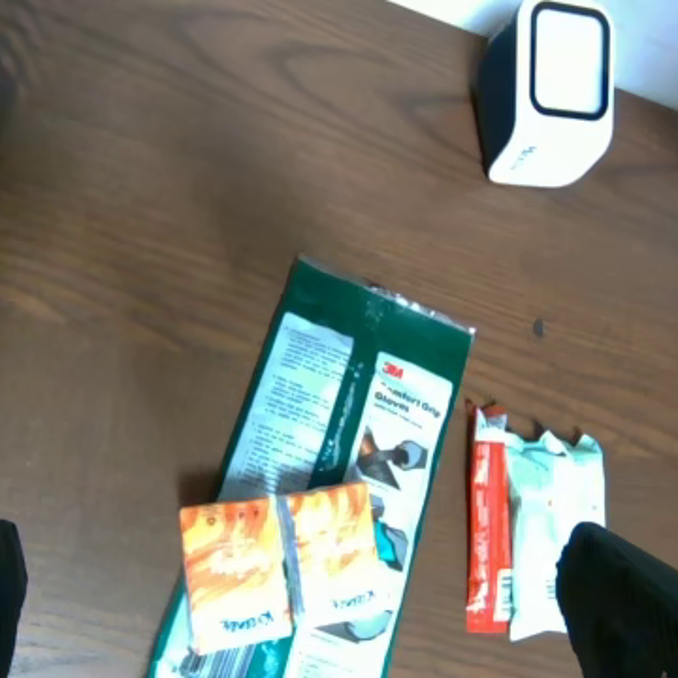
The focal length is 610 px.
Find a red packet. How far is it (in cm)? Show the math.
Position in the image: (490, 584)
Edge pixels: (489, 407), (489, 631)
Size in the image = 631 - 407 = 224 px
Real size ≈ 14.7 cm
Distance from the camera = focal length · real size / size in the image = 610 · 14.7 / 224 = 40.0 cm
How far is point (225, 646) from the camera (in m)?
0.322
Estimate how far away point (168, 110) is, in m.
0.444
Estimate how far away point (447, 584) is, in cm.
39.9
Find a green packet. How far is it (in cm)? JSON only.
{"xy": [343, 420], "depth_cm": 40.2}
